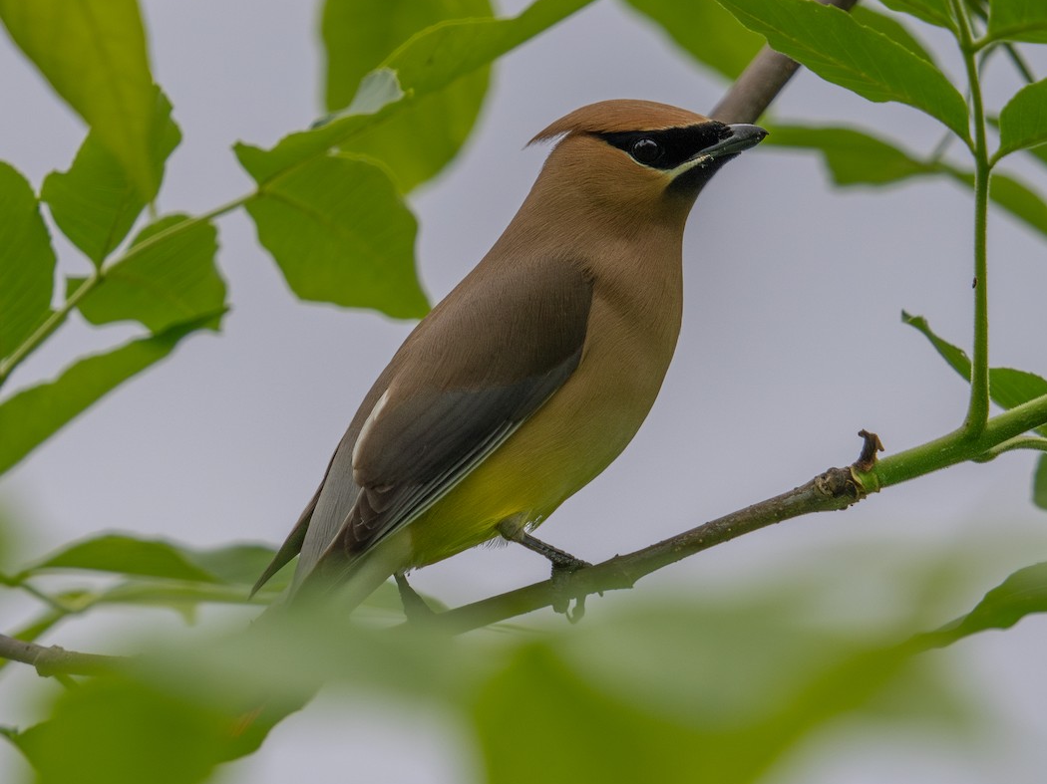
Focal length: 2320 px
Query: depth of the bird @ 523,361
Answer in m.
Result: Roughly 0.519 m.
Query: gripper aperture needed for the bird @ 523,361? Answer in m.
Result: Roughly 0.052 m.
